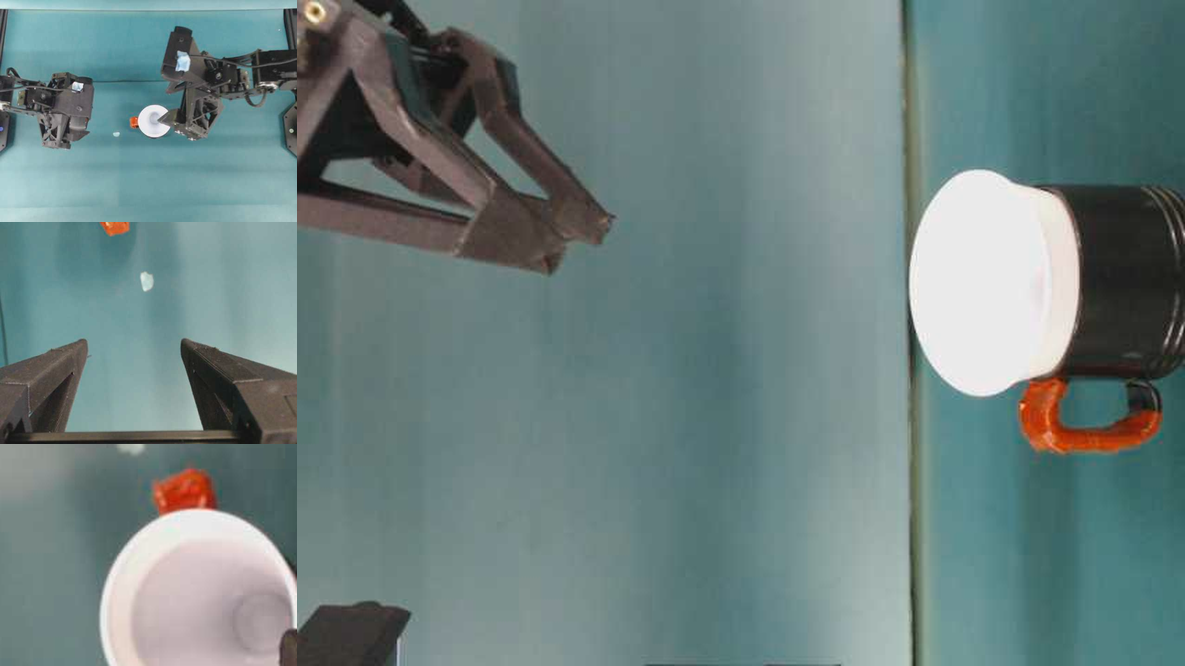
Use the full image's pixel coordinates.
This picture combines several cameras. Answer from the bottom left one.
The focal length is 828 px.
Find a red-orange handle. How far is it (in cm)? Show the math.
Position in the image: (186, 490)
Edge pixels: (152, 493), (212, 487)
Apparent size = √((212 - 152)² + (493 - 487)²) = 60 px
Real size ≈ 2.4 cm
Distance from the camera = focal length · real size / apparent size = 828 · 2.4 / 60 = 33.1 cm
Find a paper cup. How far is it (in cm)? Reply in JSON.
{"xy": [201, 619], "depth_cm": 35.6}
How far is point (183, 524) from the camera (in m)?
0.307
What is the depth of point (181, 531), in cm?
31.1
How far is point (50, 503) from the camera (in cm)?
39.9
